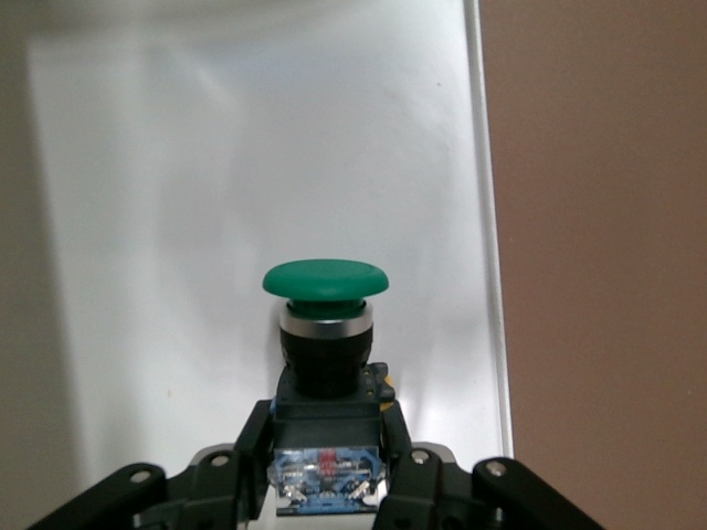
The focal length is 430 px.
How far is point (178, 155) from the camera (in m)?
0.170
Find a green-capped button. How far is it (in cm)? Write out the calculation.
Location: (307, 281)
Endpoints: (263, 281), (387, 281)
Size in pixels = 387 - 263 = 124 px
Physical size ~ 3.8 cm
Distance from the camera = focal length * physical size / size in pixels = 430 * 3.8 / 124 = 13.2 cm
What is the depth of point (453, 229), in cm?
16.6
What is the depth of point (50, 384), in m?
0.175
